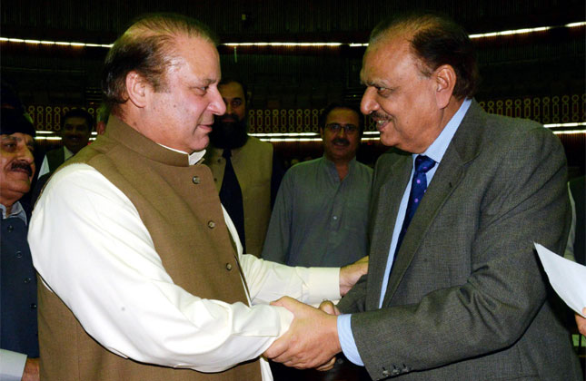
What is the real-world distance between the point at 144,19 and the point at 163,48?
0.14m

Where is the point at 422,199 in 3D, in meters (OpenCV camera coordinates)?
(0.41, 0.03, 1.91)

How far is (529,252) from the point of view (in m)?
1.69

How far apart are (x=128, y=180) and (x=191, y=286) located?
13.7 inches

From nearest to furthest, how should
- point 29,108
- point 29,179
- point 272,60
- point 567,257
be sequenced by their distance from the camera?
point 29,179, point 567,257, point 29,108, point 272,60

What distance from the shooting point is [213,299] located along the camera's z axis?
67.5 inches

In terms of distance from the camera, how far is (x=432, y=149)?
2.08m

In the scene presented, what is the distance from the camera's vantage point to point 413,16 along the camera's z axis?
207 centimetres

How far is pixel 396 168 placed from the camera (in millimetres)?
2340

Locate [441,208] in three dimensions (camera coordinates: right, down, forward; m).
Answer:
(0.45, 0.05, 1.82)

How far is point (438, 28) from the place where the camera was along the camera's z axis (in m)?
2.03

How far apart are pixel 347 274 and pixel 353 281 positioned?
40 mm

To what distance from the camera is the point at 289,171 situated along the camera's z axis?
4215 mm

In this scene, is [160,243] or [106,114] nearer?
[160,243]

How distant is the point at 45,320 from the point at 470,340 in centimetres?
121

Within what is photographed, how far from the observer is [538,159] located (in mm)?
1743

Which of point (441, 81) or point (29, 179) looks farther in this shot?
point (29, 179)

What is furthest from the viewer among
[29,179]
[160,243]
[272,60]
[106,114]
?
[272,60]

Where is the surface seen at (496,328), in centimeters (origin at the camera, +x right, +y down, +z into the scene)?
(57, 39, 169)

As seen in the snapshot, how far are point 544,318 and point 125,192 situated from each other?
130cm

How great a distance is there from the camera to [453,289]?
69.6 inches

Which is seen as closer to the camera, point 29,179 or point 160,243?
point 160,243

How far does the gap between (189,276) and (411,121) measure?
932 millimetres
